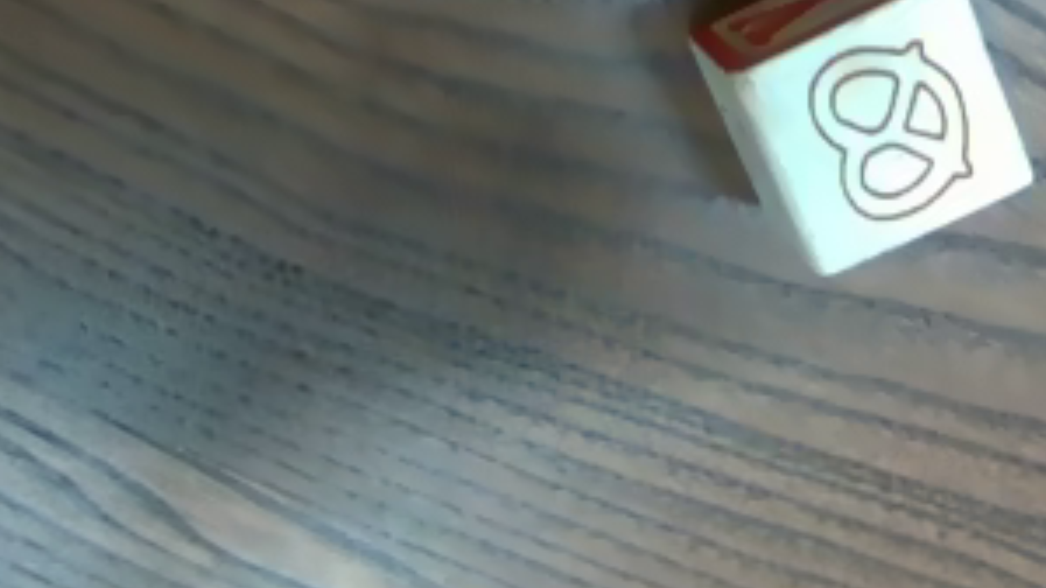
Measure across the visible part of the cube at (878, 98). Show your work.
True size ≈ 3.1 cm
Endpoints: (747, 160), (984, 49)
Size in the image = sqrt((984 - 747)^2 + (160 - 49)^2) = 262 px
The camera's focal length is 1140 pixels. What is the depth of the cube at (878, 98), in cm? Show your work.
Distance from the camera = focal length * true size / size in the image = 1140 * 3.1 / 262 = 13.5 cm
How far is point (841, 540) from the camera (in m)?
0.20
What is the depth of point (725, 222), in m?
0.18
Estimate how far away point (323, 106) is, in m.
0.17
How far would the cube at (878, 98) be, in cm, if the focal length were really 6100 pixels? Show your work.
Distance from the camera = focal length * true size / size in the image = 6100 * 3.1 / 262 = 72.2 cm
